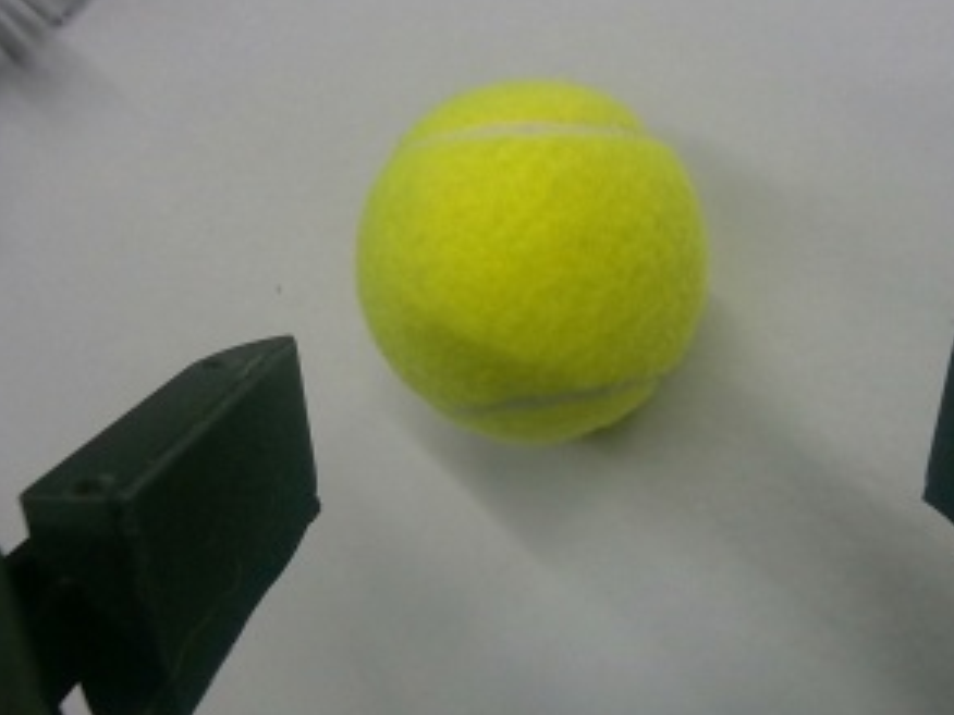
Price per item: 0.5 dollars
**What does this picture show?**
A yellow-green tennis ball rests on a pale surface, with dark gripper fingers at the left and right edges.

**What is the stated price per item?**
0.5 dollars

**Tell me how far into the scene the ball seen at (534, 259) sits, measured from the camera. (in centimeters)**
10.5 cm

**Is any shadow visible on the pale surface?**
Yes, there are soft shadows on the surface.

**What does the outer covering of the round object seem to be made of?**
Fuzzy felt

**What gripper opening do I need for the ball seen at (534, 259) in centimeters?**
5.9 cm

